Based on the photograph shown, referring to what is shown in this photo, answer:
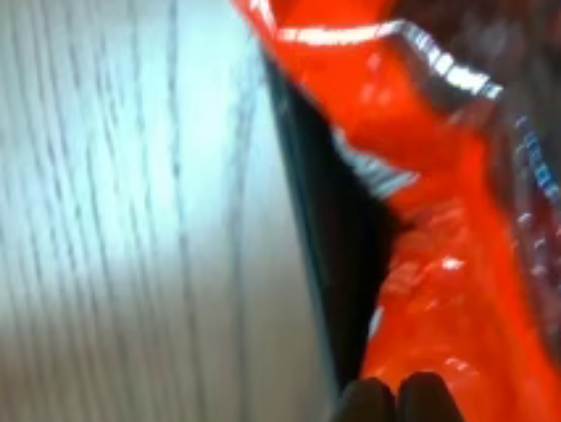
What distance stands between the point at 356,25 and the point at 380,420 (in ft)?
0.235

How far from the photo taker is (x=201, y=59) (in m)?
0.245

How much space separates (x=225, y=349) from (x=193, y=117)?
0.068 metres

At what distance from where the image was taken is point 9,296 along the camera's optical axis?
28.2 cm

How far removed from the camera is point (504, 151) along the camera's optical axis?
0.137 meters

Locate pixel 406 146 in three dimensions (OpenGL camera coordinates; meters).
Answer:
(0.022, 0.011, -0.143)

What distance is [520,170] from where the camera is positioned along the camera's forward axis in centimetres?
13.7

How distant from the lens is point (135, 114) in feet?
0.838

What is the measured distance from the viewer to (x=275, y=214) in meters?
0.244

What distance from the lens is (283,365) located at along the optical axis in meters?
0.250

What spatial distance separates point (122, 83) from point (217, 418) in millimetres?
102

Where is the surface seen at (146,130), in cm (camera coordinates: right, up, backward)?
(-3.8, 2.4, -25.5)

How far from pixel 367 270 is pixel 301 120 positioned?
0.035 m

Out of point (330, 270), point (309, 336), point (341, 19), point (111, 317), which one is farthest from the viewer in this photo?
point (111, 317)

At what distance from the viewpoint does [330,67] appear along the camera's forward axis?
0.457ft

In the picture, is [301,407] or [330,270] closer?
[330,270]

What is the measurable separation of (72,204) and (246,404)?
0.079 meters

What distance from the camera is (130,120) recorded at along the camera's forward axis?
256mm

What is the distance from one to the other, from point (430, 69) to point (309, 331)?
12.4cm

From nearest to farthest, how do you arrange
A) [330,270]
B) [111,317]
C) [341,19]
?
[341,19], [330,270], [111,317]

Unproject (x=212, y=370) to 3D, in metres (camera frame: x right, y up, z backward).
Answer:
(-0.019, -0.046, -0.259)

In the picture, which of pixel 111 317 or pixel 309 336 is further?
pixel 111 317

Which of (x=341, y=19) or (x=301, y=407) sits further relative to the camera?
(x=301, y=407)
